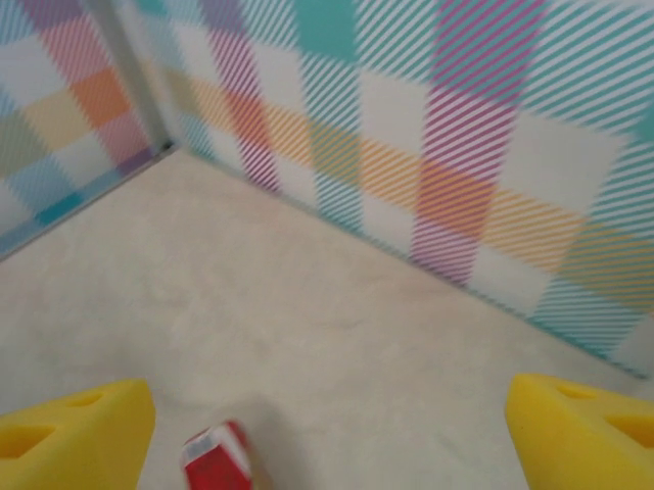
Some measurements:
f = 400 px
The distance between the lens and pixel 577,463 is 0.068 m.
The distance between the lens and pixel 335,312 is 0.526 m.
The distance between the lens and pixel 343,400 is 0.448 m.
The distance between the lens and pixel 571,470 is 0.070 m.
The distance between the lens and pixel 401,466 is 0.399 m.
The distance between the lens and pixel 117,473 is 0.079 m.
